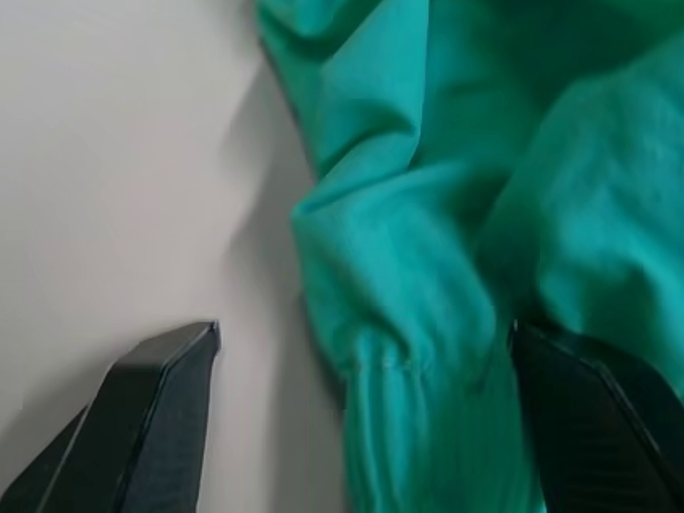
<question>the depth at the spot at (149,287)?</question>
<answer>It's roughly 101 millimeters from the lens.</answer>
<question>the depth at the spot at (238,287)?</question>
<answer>It's roughly 106 millimeters from the lens.</answer>
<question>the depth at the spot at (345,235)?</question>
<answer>It's roughly 95 millimeters from the lens.</answer>
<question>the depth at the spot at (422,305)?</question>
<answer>It's roughly 96 millimeters from the lens.</answer>
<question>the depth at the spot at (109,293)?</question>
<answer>It's roughly 99 millimeters from the lens.</answer>
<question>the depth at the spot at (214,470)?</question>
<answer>It's roughly 93 millimeters from the lens.</answer>
